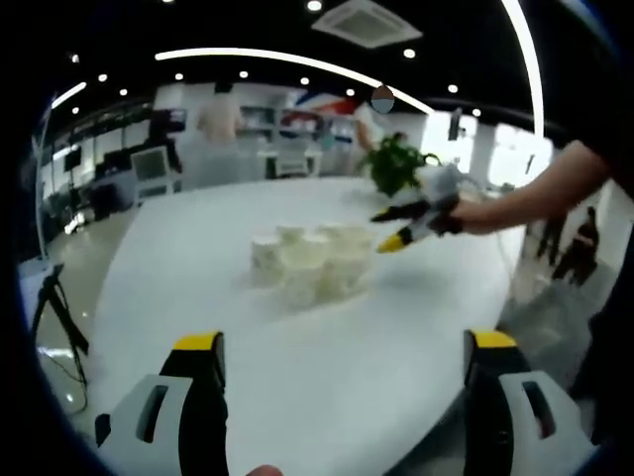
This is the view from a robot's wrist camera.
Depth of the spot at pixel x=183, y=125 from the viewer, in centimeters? Roughly 194.0 centimeters
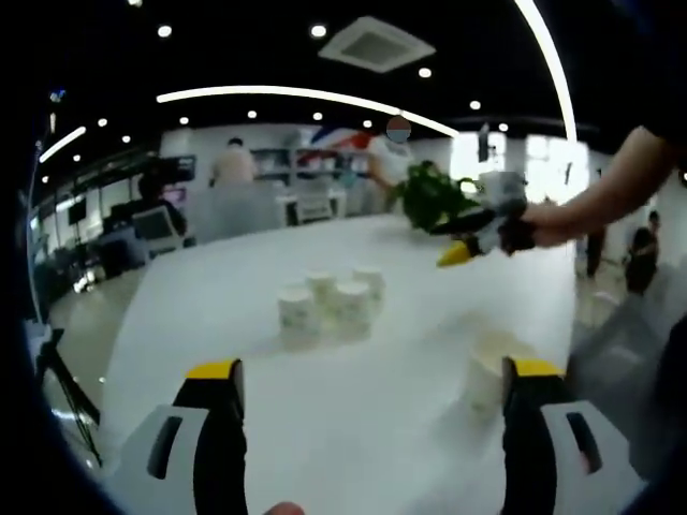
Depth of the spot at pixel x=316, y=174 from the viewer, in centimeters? Roughly 504.7 centimeters
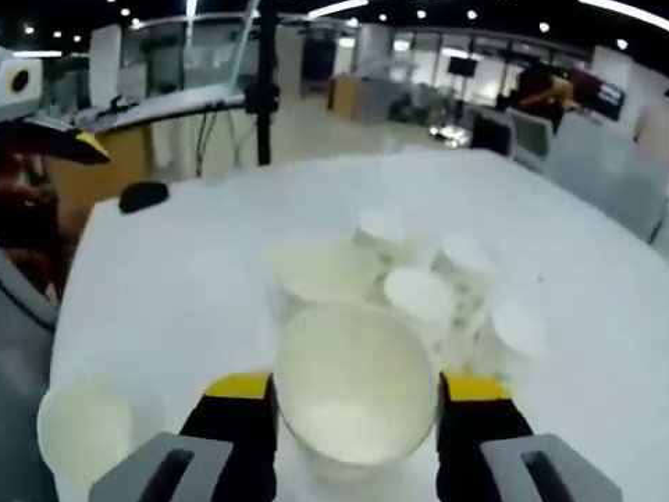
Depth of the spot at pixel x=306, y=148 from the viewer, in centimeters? Roughly 330.3 centimeters
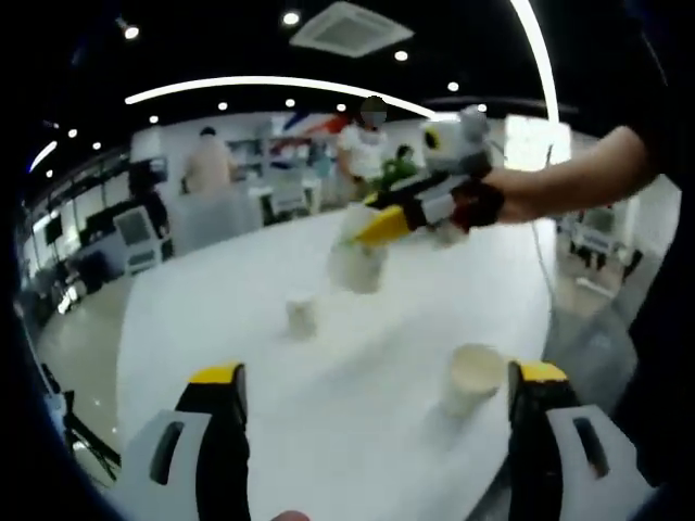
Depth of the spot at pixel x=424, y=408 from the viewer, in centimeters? Roughly 27.4 centimeters
